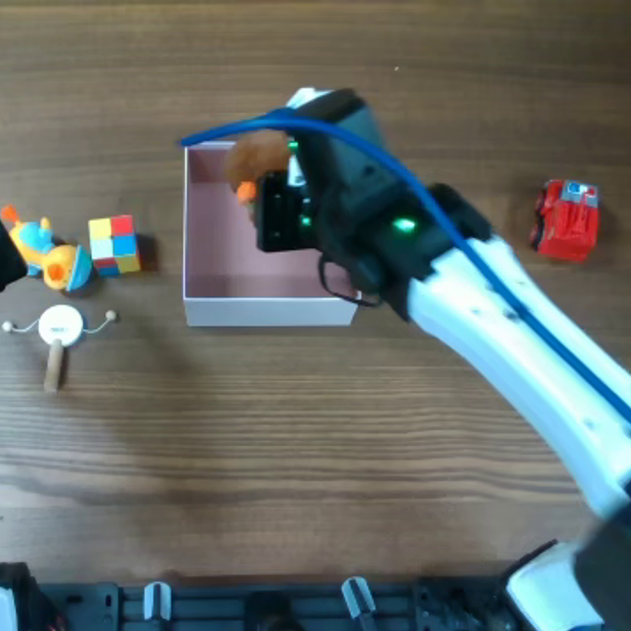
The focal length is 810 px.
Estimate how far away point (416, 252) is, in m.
0.509
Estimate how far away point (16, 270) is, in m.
0.715
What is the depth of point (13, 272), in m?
0.715
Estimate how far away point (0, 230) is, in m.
0.705
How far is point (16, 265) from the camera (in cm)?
71.3
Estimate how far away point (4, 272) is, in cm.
71.3
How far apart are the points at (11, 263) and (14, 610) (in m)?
0.297
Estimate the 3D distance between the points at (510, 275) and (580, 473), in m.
0.122
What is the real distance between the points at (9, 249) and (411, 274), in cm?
37.2
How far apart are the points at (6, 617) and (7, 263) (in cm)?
29.9
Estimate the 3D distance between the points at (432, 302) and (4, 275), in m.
0.392
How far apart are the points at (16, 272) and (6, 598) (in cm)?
27.7
